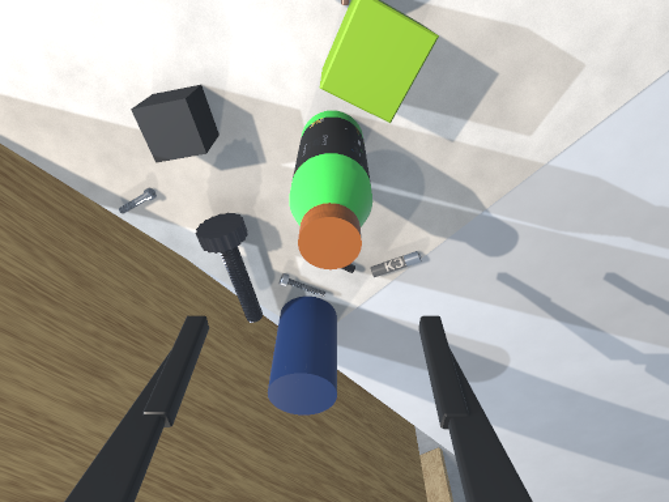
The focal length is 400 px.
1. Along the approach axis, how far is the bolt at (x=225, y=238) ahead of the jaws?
0.151 metres
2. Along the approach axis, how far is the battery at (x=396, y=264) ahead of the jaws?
0.179 metres
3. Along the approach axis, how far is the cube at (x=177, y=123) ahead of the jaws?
0.149 metres
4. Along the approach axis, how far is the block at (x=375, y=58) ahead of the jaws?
0.131 metres
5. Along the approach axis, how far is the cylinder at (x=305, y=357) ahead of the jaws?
0.116 metres
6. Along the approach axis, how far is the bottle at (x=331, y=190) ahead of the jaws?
0.076 metres
